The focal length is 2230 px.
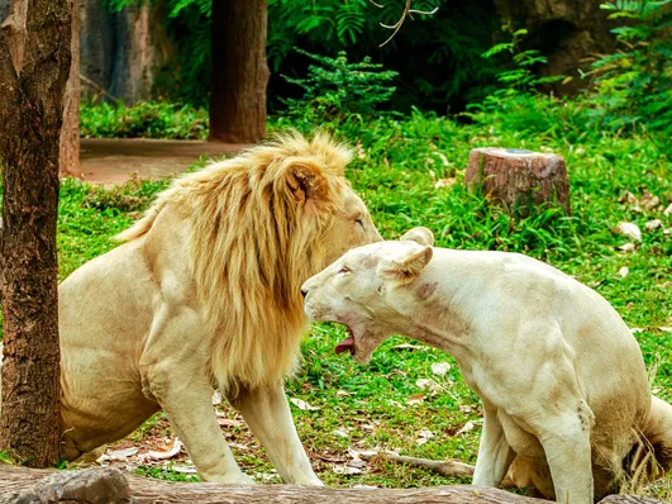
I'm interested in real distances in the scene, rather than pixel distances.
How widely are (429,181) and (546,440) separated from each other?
36.5 ft

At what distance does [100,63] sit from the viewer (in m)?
31.9

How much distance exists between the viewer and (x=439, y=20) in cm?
2898

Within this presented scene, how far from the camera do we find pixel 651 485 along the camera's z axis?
853 cm

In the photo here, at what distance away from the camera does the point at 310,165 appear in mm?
8945

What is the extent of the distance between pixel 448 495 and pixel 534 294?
1075mm

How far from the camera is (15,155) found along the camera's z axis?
789cm

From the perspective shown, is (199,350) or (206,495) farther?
(199,350)

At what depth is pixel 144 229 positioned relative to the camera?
29.8 ft

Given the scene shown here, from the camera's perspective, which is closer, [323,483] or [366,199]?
[323,483]

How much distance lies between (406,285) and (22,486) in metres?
1.67

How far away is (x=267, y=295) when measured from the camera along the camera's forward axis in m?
8.91

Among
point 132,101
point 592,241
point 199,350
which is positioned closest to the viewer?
point 199,350

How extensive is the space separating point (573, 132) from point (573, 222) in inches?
189

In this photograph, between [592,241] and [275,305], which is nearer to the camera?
[275,305]

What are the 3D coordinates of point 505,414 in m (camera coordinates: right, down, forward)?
(0.60, 0.58, 7.96)

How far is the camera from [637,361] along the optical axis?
824cm

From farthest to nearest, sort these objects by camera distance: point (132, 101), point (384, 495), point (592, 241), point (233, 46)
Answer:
point (132, 101), point (233, 46), point (592, 241), point (384, 495)

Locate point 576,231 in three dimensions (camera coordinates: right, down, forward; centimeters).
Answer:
(183, -16, 1703)

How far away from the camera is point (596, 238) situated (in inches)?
666

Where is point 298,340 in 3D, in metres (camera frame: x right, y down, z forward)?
(-0.16, 0.36, 9.20)

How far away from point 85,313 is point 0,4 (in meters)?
18.9

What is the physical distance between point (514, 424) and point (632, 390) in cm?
52
